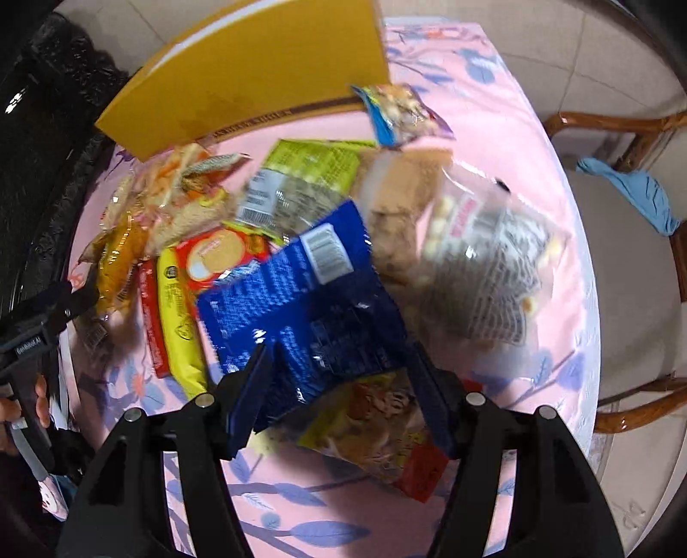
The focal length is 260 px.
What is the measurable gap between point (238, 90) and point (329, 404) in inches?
9.65

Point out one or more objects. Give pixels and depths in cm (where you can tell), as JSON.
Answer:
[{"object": "chair", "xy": [609, 125]}, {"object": "blue foil packet", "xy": [300, 295], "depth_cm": 13.0}]

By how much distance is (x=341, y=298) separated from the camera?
125mm

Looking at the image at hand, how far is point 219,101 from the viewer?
180mm

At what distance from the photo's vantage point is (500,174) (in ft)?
0.491

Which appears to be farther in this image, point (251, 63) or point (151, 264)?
point (151, 264)

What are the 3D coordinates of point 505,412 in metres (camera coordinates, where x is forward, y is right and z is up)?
(0.066, 0.054, -0.043)

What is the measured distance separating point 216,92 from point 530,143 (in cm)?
26.6

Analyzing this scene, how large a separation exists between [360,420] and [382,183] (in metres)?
0.126

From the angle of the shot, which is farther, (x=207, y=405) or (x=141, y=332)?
(x=141, y=332)

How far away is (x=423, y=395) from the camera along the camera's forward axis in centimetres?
8.8

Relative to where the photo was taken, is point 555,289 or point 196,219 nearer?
point 555,289

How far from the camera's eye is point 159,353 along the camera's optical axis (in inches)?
6.62

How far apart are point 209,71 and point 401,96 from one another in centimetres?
15.8

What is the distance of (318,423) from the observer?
0.400ft

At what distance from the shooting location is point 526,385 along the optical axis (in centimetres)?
11.2

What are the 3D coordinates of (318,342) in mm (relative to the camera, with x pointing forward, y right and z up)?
(124, -11, -29)

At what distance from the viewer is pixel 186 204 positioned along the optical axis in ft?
0.619
